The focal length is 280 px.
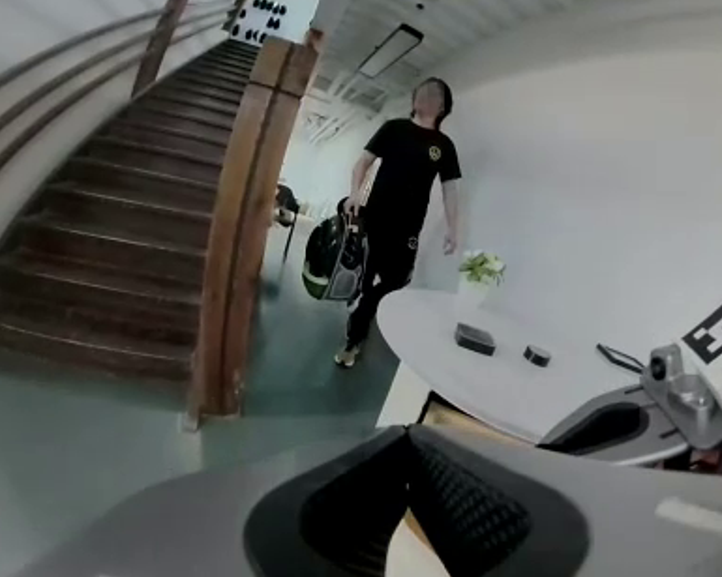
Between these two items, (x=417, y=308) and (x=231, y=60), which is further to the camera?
(x=231, y=60)

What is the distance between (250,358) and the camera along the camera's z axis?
1.48 m

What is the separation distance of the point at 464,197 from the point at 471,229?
0.934 ft

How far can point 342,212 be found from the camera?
142.0 centimetres

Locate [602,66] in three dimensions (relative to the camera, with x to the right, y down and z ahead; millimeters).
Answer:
(1173, -1167, 895)

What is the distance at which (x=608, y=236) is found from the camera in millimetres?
893

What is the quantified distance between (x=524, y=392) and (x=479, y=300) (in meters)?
0.36

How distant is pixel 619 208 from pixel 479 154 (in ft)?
3.68

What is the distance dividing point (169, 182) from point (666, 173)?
248.1 centimetres

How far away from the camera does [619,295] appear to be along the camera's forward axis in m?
0.83

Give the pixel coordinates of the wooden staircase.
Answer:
[115, 244]

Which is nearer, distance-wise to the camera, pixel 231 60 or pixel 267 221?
pixel 267 221

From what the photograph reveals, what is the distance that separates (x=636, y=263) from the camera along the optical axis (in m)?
0.77

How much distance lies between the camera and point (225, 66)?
280.0 centimetres

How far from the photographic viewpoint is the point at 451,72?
2261 mm

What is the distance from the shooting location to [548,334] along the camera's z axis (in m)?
0.63

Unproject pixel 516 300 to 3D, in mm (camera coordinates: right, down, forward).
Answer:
(799, 63, 1318)

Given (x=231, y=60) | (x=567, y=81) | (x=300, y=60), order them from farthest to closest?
(x=231, y=60), (x=567, y=81), (x=300, y=60)
